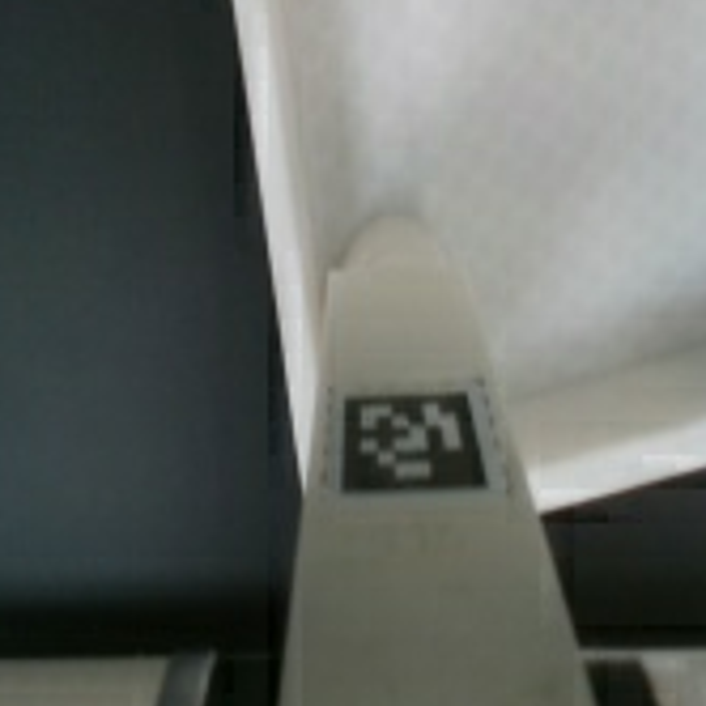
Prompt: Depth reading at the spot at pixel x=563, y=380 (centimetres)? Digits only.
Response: 18.2

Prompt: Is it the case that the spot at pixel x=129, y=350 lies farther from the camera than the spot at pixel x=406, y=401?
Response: Yes

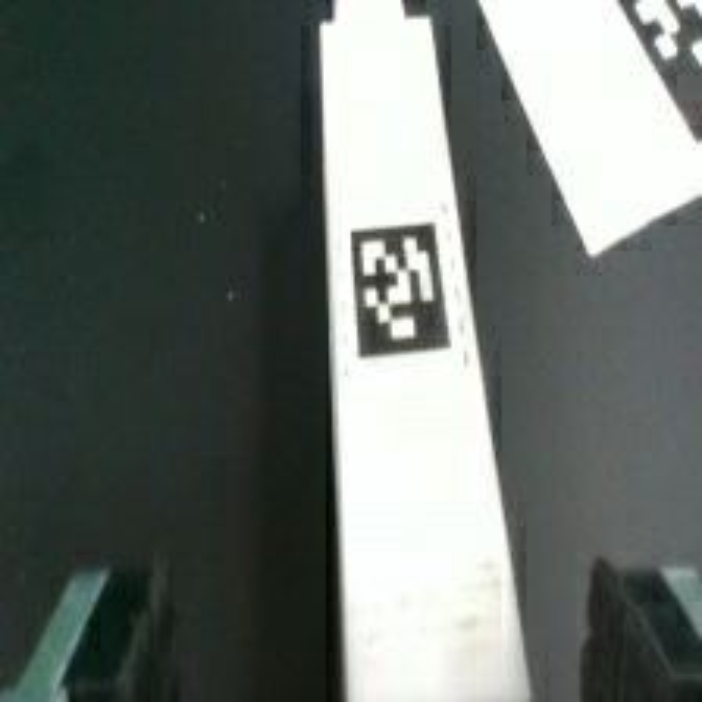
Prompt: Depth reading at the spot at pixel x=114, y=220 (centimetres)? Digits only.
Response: 15.8

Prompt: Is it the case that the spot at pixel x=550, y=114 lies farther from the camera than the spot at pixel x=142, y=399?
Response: Yes

